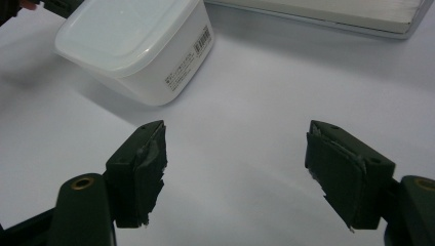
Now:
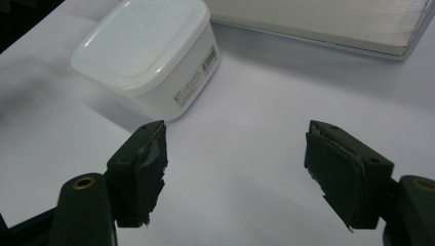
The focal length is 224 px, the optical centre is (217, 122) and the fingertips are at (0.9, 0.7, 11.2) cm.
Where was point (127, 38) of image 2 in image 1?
[115, 17]
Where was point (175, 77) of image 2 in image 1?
[166, 58]
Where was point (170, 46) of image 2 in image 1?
[160, 23]
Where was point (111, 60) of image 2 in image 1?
[97, 41]
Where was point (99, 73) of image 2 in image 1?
[84, 54]
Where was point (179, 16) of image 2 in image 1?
out of view
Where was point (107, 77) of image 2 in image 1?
[93, 58]
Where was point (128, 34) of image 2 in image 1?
[116, 13]
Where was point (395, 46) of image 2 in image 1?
[398, 23]
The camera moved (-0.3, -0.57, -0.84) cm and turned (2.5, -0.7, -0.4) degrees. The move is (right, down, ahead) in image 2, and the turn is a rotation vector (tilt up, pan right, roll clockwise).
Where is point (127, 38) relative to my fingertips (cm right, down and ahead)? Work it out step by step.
Same point in image 1: (115, 17)
Lens distortion: small
Corrected for the turn = (115, 17) rotated by (-2.5, 0.7, 0.4) degrees = (121, 29)
Shift in y = 29 - 38 = -9 px, too small to triangulate
Estimated depth ≈ 21.3 cm
Right of the camera = (x - centre x) * depth / focal length = (127 - 217) * 21.3 / 224 = -8.6 cm
Down from the camera = (y - centre y) * depth / focal length = (38 - 122) * 21.3 / 224 = -8.0 cm
From the fingertips = (right, down, depth) - fingertips = (-8.6, -8.0, 21.3) - (0.9, 0.7, 11.2) = (-9.5, -8.7, 10.1) cm
Between the fingers? no
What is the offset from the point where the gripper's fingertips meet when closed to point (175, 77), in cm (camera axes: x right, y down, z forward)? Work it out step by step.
Same point in image 1: (166, 58)
Lens distortion: small
Corrected for the turn = (166, 58) rotated by (-2.5, 0.7, 0.4) degrees = (170, 68)
Shift in y = 68 - 77 = -9 px, too small to triangulate
Estimated depth ≈ 19.3 cm
Right of the camera = (x - centre x) * depth / focal length = (175 - 217) * 19.3 / 224 = -3.6 cm
Down from the camera = (y - centre y) * depth / focal length = (77 - 122) * 19.3 / 224 = -3.9 cm
From the fingertips = (right, down, depth) - fingertips = (-3.6, -3.9, 19.3) - (0.9, 0.7, 11.2) = (-4.5, -4.6, 8.1) cm
Between the fingers? no
